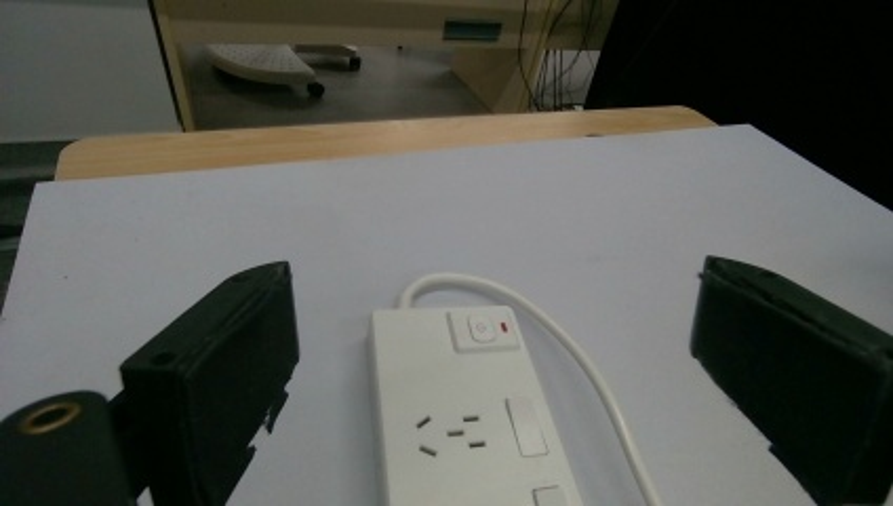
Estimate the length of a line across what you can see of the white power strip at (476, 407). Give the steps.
Physical size ≈ 8.4 cm
Edges: (377, 411), (546, 405)
Size in pixels = √((546 - 377)² + (411 - 405)²) = 169 px
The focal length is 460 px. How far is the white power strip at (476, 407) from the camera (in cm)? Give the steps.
Distance from the camera = focal length × physical size / size in pixels = 460 × 8.4 / 169 = 22.9 cm
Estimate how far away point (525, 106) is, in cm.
178.4
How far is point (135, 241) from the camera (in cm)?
29.3
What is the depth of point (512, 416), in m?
0.221
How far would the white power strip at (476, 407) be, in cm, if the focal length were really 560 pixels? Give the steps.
Distance from the camera = focal length × physical size / size in pixels = 560 × 8.4 / 169 = 27.8 cm
